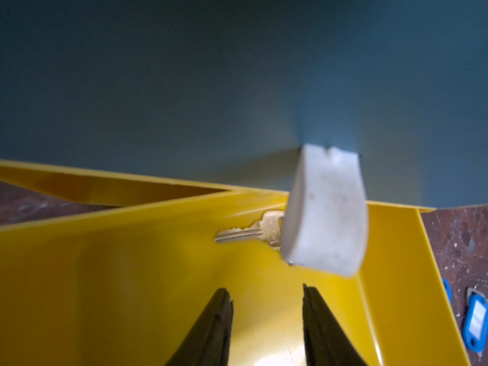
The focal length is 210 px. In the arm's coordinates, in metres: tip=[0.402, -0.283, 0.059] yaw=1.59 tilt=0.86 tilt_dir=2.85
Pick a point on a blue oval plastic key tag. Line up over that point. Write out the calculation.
Blue oval plastic key tag: pixel (475, 327)
Where the gripper would land: (245, 287)
Offset right in the picture ≈ 0.219 m
Offset up in the picture ≈ -0.041 m
Picture right, in the arm's axes = (cos(yaw), sin(yaw)) = (cos(1.59), sin(1.59)) = (-0.019, 1.000)
Picture up, in the arm's axes = (-sin(yaw), cos(yaw)) = (-1.000, -0.019)
Move = offset right · picture right + offset up · picture up = 0.219 · (-0.019, 1.000) + (-0.041) · (-1.000, -0.019) = (0.037, 0.220) m
Goal = tip + move = (0.402, -0.283) + (0.037, 0.220) = (0.439, -0.063) m
Distance to move = √(0.037² + 0.220²) = 0.223 m
Lined up before moving (within 0.02 m)? 0.223 ≥ 0.02, so no
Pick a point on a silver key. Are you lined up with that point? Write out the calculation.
Silver key: pixel (264, 230)
Where the gripper would land: (245, 287)
Offset right in the picture ≈ 0.013 m
Offset up in the picture ≈ 0.033 m
Picture right, in the arm's axes = (cos(yaw), sin(yaw)) = (cos(1.59), sin(1.59)) = (-0.019, 1.000)
Picture up, in the arm's axes = (-sin(yaw), cos(yaw)) = (-1.000, -0.019)
Move = offset right · picture right + offset up · picture up = 0.013 · (-0.019, 1.000) + 0.033 · (-1.000, -0.019) = (-0.033, 0.012) m
Goal = tip + move = (0.402, -0.283) + (-0.033, 0.012) = (0.369, -0.271) m
Distance to move = √((-0.033)² + 0.012²) = 0.035 m
Lined up (within 0.02 m)? 0.035 ≥ 0.02, so no
